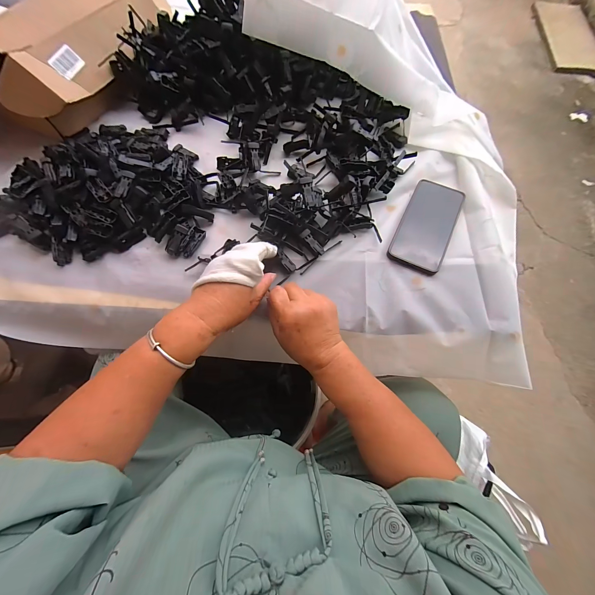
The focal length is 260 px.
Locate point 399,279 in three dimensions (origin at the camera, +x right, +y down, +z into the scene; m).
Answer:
(0.149, -0.026, 0.380)

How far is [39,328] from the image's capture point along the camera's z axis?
1.206 ft

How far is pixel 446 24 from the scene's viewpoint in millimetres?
1556

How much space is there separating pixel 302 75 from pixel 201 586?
69.0cm

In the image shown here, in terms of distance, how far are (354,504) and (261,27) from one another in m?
0.671

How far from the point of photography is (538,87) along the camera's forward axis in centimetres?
140.8

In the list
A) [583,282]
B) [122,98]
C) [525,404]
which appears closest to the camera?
[122,98]

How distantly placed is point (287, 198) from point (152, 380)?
1.000 feet

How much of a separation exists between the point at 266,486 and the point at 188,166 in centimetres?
47.9

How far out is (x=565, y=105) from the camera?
1.376 metres

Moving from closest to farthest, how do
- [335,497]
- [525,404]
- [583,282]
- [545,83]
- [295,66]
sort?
[335,497] → [295,66] → [525,404] → [583,282] → [545,83]

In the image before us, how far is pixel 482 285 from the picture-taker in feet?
1.206

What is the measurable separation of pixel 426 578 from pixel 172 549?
16.8 cm

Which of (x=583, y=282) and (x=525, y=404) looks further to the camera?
(x=583, y=282)

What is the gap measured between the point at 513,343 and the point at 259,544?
370 millimetres

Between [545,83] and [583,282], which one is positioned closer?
[583,282]

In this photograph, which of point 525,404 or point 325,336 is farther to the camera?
point 525,404

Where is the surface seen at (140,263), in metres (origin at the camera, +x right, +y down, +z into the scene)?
(-0.236, -0.051, 0.390)

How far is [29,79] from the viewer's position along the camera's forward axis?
393mm

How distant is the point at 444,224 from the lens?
40.2 cm

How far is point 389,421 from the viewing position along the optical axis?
0.959 ft

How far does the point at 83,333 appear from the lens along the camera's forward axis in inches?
14.98

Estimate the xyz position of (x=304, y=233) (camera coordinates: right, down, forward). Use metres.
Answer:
(0.011, -0.095, 0.385)
